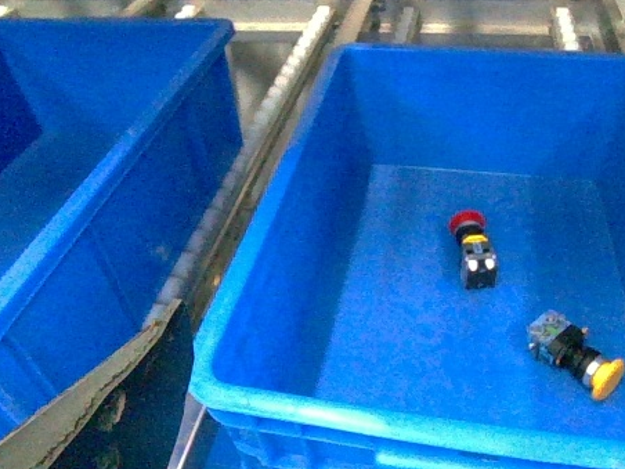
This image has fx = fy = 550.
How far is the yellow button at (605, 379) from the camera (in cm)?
44.7
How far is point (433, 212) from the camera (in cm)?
65.0
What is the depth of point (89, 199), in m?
0.43
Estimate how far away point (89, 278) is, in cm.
44.8
